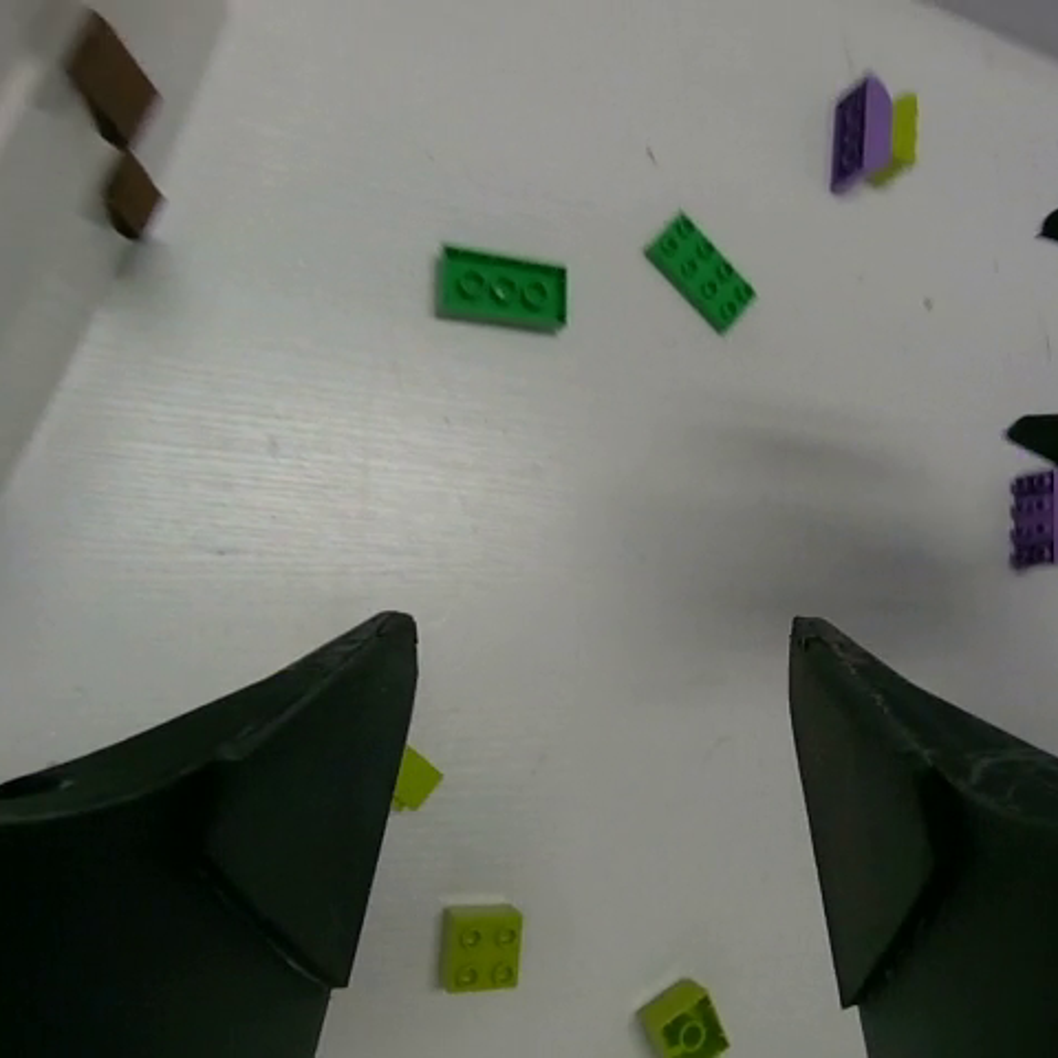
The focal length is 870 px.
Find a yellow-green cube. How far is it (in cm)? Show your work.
Location: (481, 942)
Endpoints: (481, 907), (481, 990)
Size in pixels = 990 - 907 = 83 px
Actual size ≈ 3.5 cm
Depth = focal length × actual size / size in pixels = 870 × 3.5 / 83 = 36.7 cm
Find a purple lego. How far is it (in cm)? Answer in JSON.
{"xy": [862, 111], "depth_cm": 51.7}
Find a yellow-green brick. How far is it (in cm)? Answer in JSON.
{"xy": [907, 104], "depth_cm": 52.5}
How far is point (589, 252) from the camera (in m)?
0.46
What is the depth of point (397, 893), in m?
0.38
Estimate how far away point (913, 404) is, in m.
0.54
